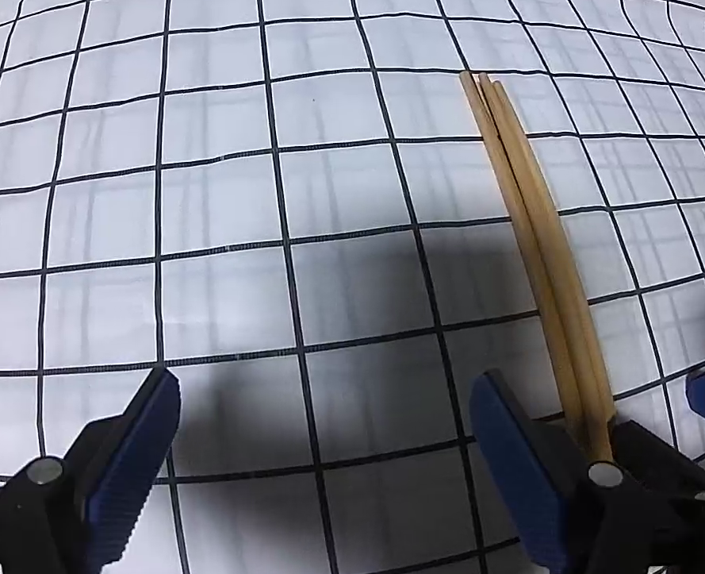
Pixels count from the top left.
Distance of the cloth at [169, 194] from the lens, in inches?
6.7

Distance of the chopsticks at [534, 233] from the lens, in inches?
7.1

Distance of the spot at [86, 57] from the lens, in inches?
7.4

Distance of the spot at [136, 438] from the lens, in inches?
3.5

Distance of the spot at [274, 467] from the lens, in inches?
5.7

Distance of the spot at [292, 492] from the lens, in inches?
5.6

